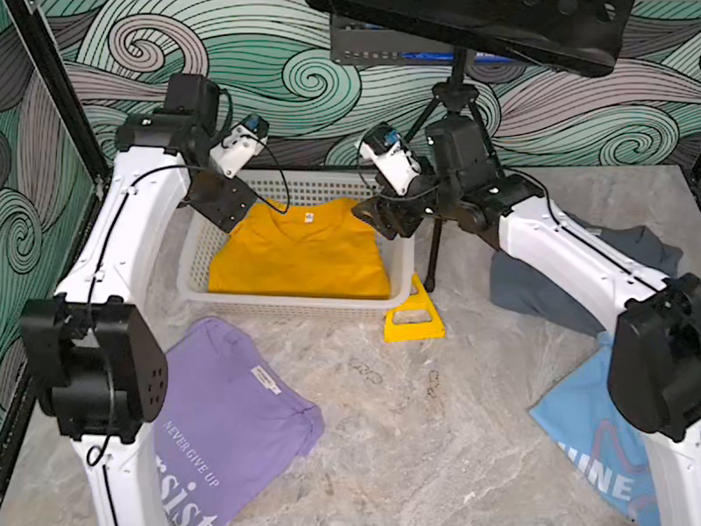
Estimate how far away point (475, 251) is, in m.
1.121
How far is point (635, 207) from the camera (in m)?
1.186
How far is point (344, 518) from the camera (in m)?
0.830
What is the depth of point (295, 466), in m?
0.870
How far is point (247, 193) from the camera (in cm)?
82.5
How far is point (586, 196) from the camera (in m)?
1.199
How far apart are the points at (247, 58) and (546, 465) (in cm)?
79.5
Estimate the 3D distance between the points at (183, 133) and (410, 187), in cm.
31.0
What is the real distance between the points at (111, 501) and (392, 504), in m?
0.383
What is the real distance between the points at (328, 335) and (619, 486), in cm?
46.5
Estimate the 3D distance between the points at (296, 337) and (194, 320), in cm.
16.5
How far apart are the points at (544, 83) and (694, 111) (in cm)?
29.4
